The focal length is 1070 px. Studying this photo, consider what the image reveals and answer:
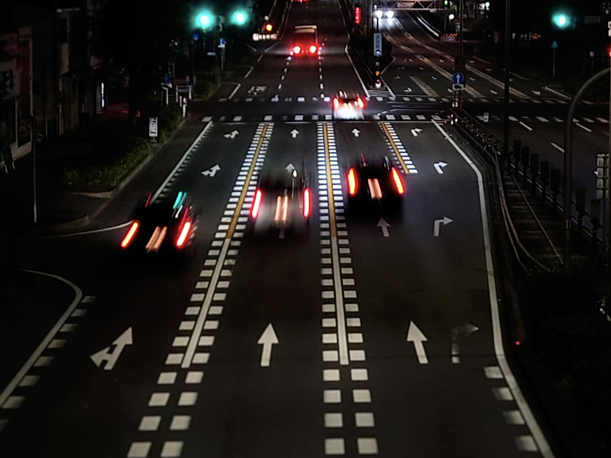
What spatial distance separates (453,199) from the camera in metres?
35.8

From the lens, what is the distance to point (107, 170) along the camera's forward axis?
3851cm

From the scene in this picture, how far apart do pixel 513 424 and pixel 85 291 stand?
1203 centimetres

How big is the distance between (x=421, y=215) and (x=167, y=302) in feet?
39.5

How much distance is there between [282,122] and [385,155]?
44.6ft

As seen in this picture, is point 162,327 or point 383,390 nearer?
point 383,390

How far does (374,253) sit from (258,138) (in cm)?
2509

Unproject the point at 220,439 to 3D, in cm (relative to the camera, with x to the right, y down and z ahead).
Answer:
(-118, 292, 1481)

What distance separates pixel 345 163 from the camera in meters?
44.1

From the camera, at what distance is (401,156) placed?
4578 cm

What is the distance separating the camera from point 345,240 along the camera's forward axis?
97.3 ft

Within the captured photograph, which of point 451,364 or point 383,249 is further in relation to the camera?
point 383,249

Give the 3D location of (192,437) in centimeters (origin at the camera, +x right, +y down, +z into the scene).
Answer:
(-158, 291, 1492)

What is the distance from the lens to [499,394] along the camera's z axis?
1698 centimetres

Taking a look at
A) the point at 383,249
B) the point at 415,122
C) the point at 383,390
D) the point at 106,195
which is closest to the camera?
the point at 383,390

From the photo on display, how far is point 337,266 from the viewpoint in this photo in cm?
2654

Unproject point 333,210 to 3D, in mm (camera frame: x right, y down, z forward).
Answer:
(878, -593, 34163)

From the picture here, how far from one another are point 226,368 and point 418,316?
513cm

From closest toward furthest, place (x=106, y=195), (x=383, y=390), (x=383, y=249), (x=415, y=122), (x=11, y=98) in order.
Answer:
1. (x=383, y=390)
2. (x=383, y=249)
3. (x=106, y=195)
4. (x=11, y=98)
5. (x=415, y=122)

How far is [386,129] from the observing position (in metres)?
55.7

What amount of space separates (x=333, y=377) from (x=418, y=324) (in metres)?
3.97

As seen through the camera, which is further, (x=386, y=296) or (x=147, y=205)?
(x=147, y=205)

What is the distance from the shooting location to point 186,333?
824 inches
